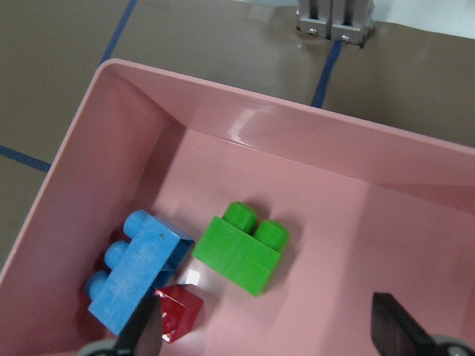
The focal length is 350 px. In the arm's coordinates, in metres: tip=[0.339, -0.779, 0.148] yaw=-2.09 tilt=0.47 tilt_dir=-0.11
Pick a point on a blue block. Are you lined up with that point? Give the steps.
Blue block: at (144, 263)
Where the gripper would land: (288, 297)
Error right in the image ≈ -0.116 m
Error up in the image ≈ 0.029 m
Image right, in the arm's axes = (cos(yaw), sin(yaw)) = (cos(-2.09), sin(-2.09)) = (-0.496, -0.868)
Image up, in the arm's axes = (-sin(yaw), cos(yaw)) = (0.868, -0.496)
Move = error right × image right + error up × image up = -0.116 × (-0.496, -0.868) + 0.029 × (0.868, -0.496) = (0.083, 0.086) m
New position = tip + move = (0.339, -0.779) + (0.083, 0.086) = (0.422, -0.693) m
Distance to move = √(0.083² + 0.086²) = 0.120 m
Lined up (within 0.02 m)? 0.120 ≥ 0.02, so no
